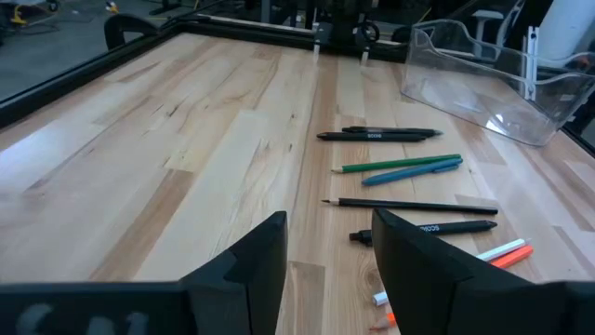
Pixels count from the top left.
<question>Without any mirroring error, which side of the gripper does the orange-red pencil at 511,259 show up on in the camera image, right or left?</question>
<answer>right</answer>
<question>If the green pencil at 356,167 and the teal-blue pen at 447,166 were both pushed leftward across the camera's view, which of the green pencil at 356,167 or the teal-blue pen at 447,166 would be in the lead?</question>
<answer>the green pencil</answer>
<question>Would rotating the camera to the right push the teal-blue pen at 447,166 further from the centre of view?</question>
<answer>no</answer>
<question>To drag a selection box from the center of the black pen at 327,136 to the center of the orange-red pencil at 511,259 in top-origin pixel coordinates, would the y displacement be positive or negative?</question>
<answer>positive</answer>
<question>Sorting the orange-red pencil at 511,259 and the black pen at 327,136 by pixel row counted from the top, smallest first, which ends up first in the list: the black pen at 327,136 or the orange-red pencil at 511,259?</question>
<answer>the black pen</answer>
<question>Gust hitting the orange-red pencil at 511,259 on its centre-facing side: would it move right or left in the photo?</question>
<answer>right</answer>
